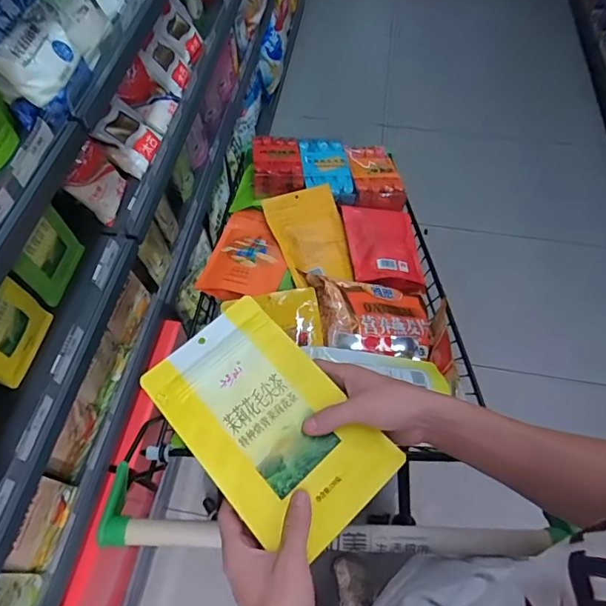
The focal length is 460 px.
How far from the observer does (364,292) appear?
773 millimetres

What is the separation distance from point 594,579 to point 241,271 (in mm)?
637

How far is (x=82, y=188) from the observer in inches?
35.87

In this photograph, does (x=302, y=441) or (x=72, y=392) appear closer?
(x=302, y=441)

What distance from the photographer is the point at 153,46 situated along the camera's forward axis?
112.1 centimetres

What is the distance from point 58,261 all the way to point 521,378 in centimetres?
145.4

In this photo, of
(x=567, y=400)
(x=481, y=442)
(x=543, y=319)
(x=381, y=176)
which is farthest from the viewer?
(x=543, y=319)

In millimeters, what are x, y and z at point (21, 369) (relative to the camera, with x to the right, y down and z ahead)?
(-488, 114, 789)

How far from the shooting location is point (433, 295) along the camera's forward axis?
0.854 metres

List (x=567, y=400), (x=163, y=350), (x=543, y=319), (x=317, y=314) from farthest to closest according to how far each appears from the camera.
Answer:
(x=543, y=319) → (x=567, y=400) → (x=163, y=350) → (x=317, y=314)

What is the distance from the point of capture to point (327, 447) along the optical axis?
442mm

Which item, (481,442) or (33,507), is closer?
(481,442)

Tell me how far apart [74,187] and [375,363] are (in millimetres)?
684

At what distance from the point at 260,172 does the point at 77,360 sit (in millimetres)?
490

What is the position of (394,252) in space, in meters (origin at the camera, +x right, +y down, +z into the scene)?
(0.171, -0.096, 0.864)

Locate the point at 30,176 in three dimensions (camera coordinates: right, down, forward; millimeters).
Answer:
(-381, -177, 624)

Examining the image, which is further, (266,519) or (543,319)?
(543,319)

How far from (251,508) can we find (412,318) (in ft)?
1.536

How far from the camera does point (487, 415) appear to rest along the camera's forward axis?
442mm

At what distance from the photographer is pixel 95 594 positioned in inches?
45.70

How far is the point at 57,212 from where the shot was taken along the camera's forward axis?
87.6 centimetres

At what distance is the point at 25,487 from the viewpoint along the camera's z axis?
74.1cm

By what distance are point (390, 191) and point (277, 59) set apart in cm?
149.6
